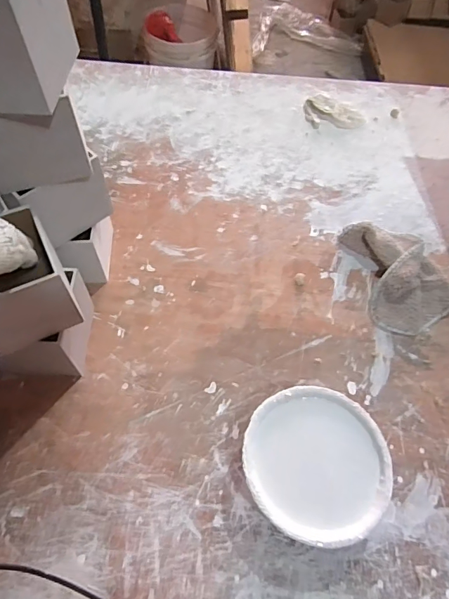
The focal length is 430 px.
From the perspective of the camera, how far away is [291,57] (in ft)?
7.52

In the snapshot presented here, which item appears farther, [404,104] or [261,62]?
[261,62]

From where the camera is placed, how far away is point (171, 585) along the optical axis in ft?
1.61

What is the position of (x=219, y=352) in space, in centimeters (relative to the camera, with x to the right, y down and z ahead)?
(-0.8, 7.8, 63.8)

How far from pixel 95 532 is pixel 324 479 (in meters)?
0.28

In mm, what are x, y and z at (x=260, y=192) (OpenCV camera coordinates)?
(68, -205, 805)

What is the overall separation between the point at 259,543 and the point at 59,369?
34.4 cm

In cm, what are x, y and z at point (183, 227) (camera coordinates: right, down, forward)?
(-7.2, -12.7, 73.7)

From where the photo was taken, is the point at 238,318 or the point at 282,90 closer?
the point at 238,318

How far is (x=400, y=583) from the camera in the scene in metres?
0.51

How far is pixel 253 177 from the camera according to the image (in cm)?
81.9

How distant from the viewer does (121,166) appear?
0.81 metres

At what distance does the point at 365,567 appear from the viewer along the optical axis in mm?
514

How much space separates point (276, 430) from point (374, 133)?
2.256 ft

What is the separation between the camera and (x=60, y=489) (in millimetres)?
532

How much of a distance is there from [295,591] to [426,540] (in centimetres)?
17.1

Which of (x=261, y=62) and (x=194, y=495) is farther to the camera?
(x=261, y=62)

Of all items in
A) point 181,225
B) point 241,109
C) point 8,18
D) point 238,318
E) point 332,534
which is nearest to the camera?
point 8,18

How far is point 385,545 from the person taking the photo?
528 millimetres

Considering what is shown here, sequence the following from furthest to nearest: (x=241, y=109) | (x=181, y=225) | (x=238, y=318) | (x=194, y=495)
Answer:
(x=241, y=109)
(x=181, y=225)
(x=238, y=318)
(x=194, y=495)

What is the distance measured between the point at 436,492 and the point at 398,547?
0.09 meters

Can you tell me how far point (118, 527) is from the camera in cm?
51.5

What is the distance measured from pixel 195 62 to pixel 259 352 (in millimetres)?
1547
